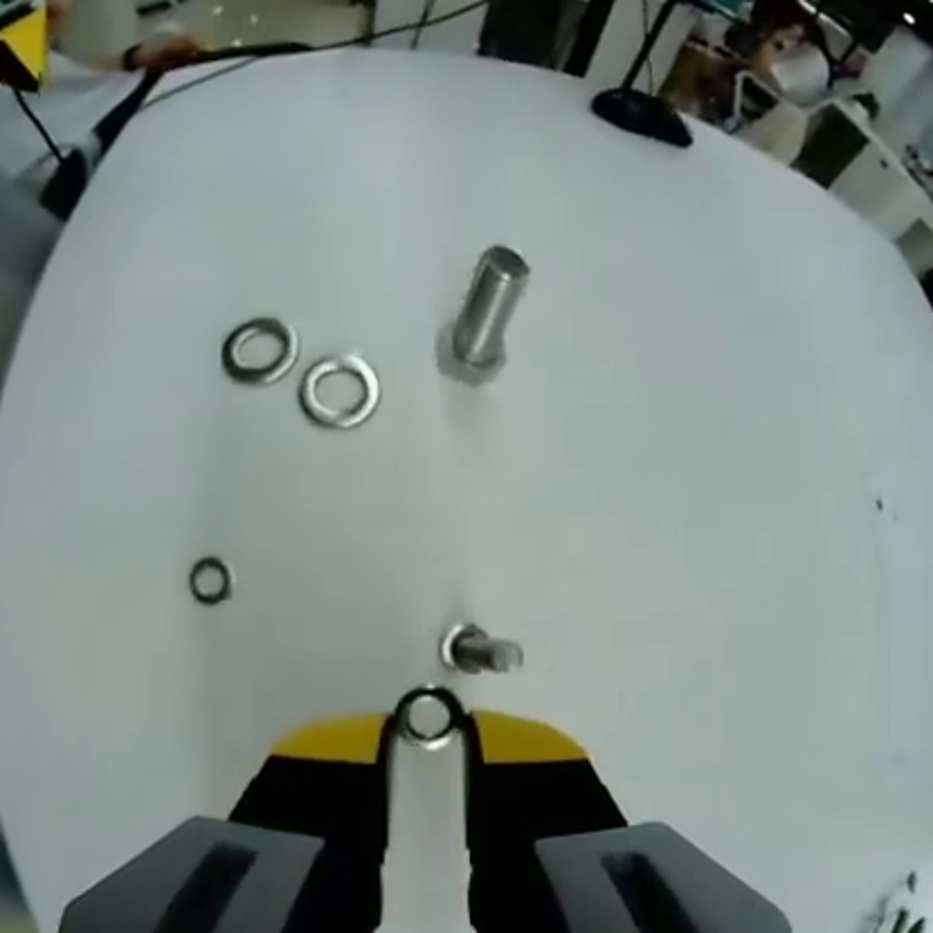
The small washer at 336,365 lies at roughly twenty centimetres from the camera.
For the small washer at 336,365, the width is three centimetres.
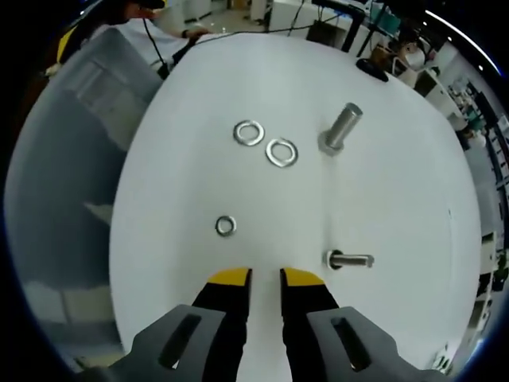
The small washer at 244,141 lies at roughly eighteen centimetres from the camera.
